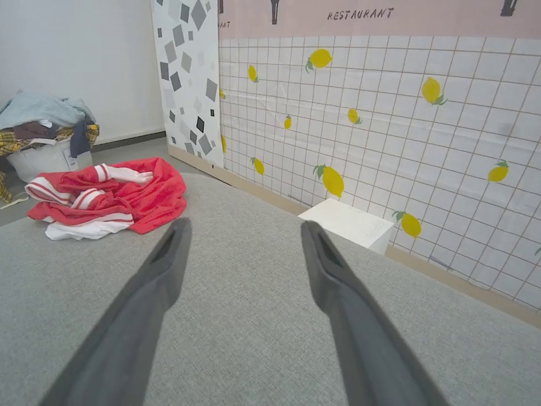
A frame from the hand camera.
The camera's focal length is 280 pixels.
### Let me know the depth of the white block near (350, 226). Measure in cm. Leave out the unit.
84

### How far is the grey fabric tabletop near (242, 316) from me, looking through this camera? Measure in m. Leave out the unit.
0.26

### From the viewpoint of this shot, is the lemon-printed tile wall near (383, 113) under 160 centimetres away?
yes

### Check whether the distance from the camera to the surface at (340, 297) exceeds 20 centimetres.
no

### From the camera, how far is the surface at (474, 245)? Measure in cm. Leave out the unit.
74

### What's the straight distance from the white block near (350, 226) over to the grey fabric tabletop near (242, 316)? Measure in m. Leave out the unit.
0.63

